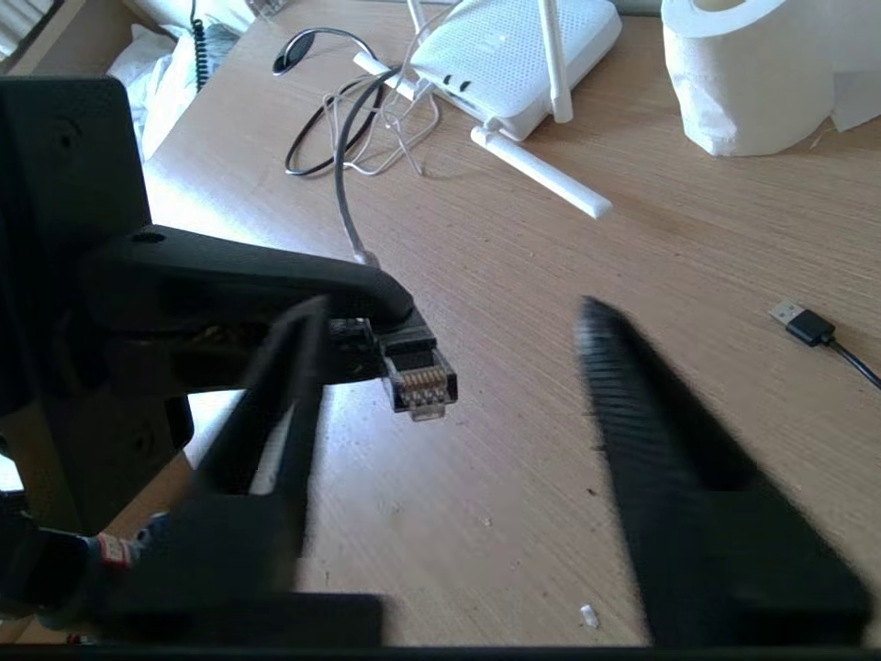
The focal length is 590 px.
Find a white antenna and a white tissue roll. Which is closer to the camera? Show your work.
White antenna: at (553, 72), depth ≈ 44.0 cm
White tissue roll: at (749, 53), depth ≈ 32.1 cm
Depths: 32.1 < 44.0
Closer: white tissue roll
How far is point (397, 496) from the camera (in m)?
0.409
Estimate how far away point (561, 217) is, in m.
0.430
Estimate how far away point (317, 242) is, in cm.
59.7
